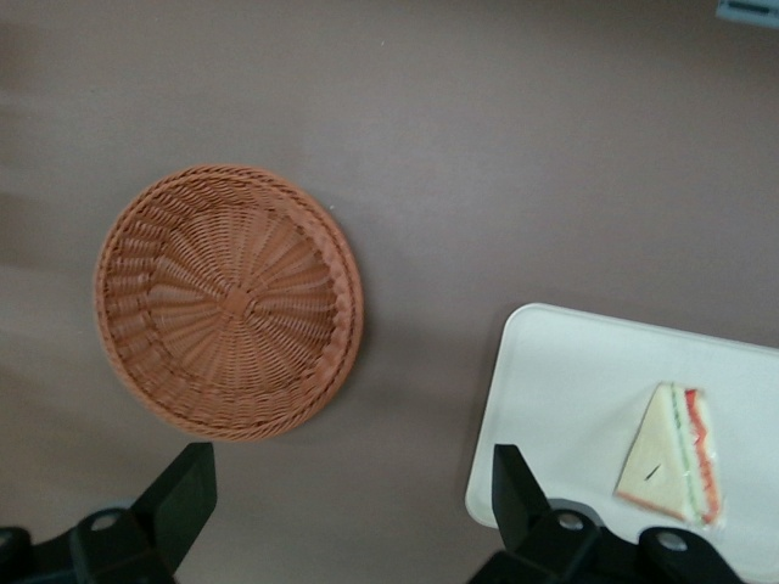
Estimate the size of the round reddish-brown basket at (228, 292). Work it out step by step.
Actual size: about 28.8 cm
Edge pixels: (229, 166), (229, 439)
Size in pixels = 439 - 166 = 273 px
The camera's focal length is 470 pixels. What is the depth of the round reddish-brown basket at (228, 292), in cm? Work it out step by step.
Depth = focal length * actual size / size in pixels = 470 * 28.8 / 273 = 49.6 cm
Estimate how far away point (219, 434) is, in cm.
50.8
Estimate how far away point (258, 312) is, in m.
0.53
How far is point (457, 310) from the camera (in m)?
0.53
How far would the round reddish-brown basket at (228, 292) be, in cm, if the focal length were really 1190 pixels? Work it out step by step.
Depth = focal length * actual size / size in pixels = 1190 * 28.8 / 273 = 125.5 cm
